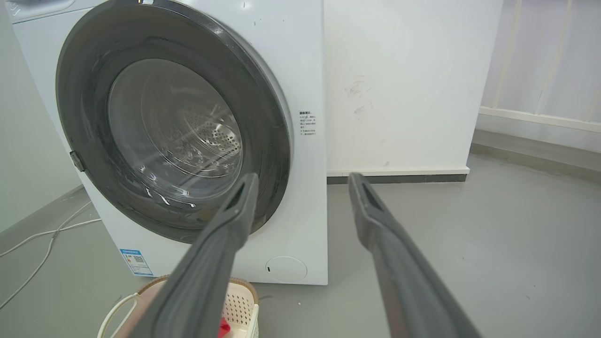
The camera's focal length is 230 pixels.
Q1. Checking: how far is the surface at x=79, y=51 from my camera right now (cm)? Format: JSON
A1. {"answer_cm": 38.9}

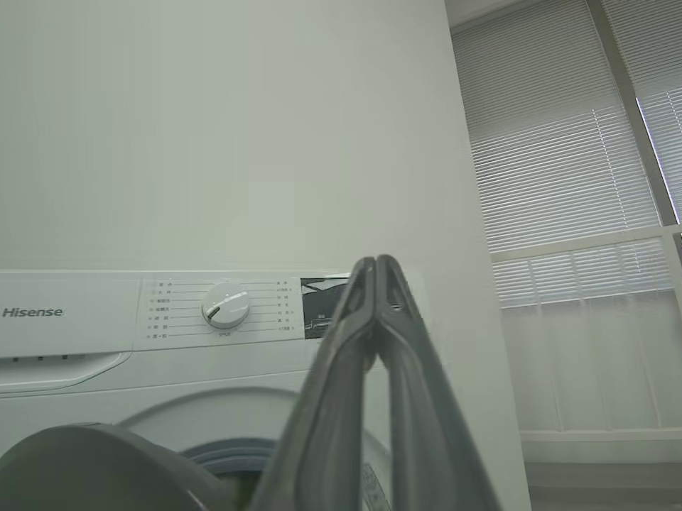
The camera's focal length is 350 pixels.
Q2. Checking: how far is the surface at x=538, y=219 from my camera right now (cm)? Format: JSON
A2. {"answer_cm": 168.9}

